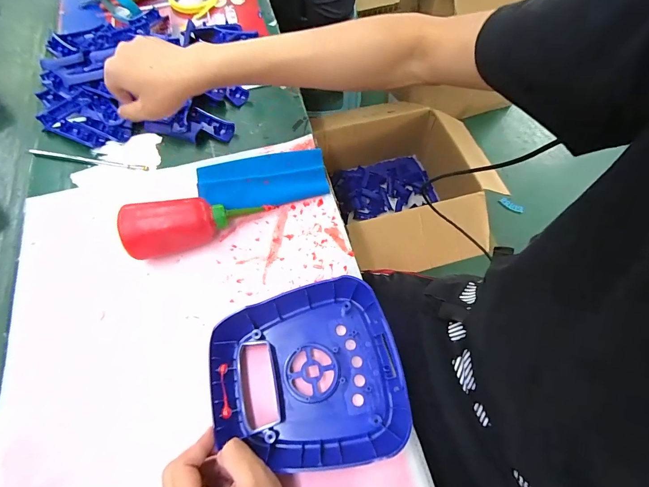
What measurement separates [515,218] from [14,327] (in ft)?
4.110

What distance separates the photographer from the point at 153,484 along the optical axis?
31.7 centimetres

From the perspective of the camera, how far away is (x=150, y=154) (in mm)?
486

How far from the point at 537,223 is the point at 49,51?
4.307 ft

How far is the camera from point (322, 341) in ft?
1.166

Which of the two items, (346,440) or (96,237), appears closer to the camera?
(346,440)

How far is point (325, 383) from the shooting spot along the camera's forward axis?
13.34 inches

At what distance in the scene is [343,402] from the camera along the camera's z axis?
0.331 m

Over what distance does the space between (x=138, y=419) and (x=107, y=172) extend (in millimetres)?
332

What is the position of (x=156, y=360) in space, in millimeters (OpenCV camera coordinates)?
(-185, 130, 362)

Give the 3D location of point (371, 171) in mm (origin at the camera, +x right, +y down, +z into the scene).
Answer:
(182, -278, 1293)

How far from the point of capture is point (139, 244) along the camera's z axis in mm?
371

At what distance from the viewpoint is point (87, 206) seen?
441 mm

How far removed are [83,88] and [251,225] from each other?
0.368 meters

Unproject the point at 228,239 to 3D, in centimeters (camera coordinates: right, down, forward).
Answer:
(-12.3, -0.5, 42.3)

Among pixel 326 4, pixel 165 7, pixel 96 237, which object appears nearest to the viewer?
pixel 96 237

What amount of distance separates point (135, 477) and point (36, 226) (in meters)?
0.336

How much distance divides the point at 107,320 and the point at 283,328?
20.6 centimetres

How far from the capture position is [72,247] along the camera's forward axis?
41.8 centimetres

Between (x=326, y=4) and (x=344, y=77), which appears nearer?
(x=344, y=77)

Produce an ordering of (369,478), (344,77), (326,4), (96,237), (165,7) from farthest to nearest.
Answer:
(326,4), (165,7), (96,237), (344,77), (369,478)

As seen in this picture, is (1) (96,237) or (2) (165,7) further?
(2) (165,7)

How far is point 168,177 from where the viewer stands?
0.460m
